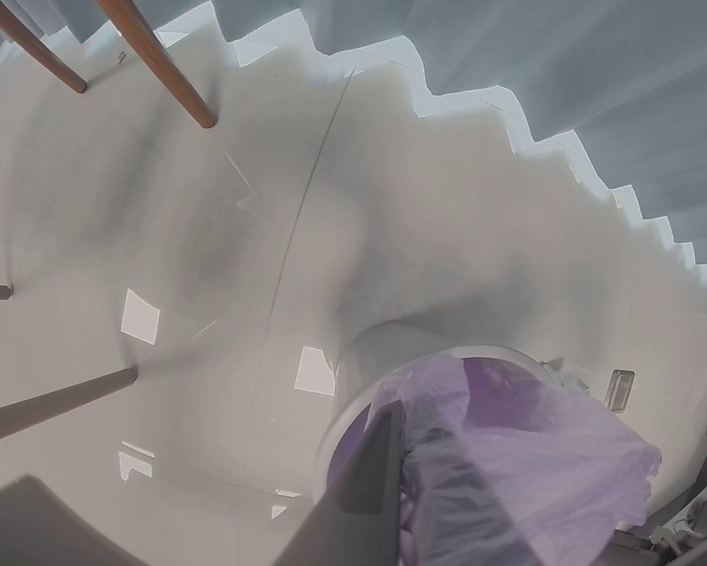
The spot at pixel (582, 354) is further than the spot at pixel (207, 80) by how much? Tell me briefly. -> The spot at pixel (582, 354) is 3.5 inches farther back.
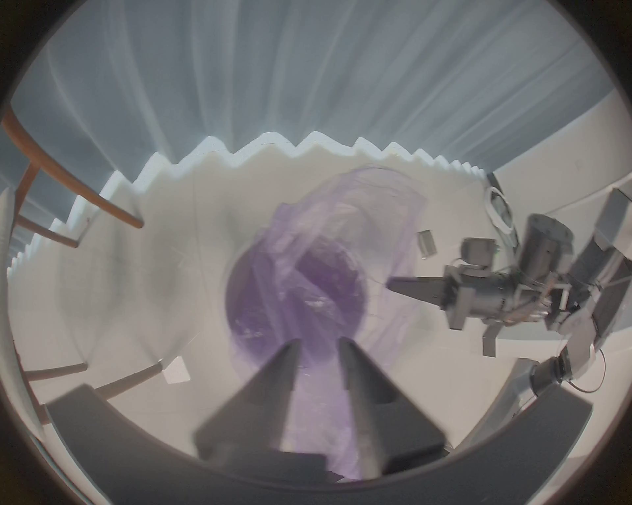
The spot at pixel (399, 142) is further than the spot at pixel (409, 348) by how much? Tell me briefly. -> The spot at pixel (399, 142) is 6.0 inches farther back.
